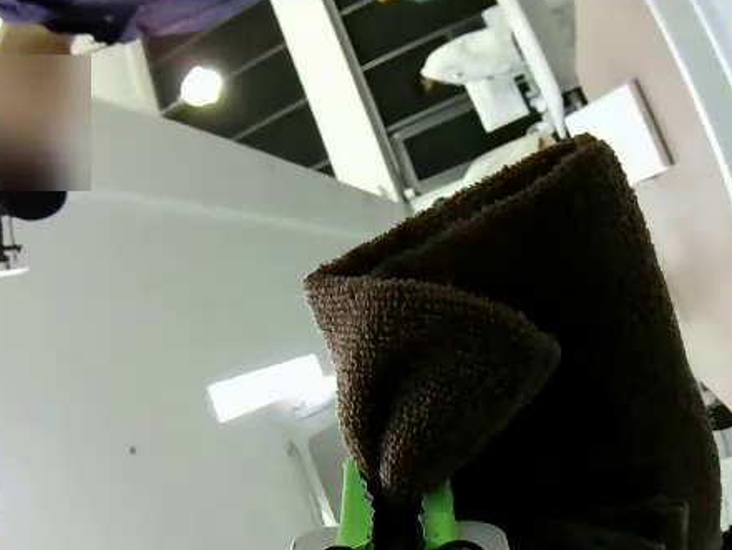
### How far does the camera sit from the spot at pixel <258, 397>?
306.6 cm

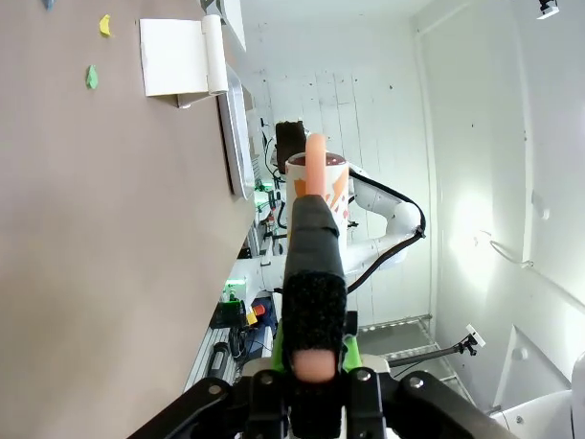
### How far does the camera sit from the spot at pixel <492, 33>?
207.6 cm

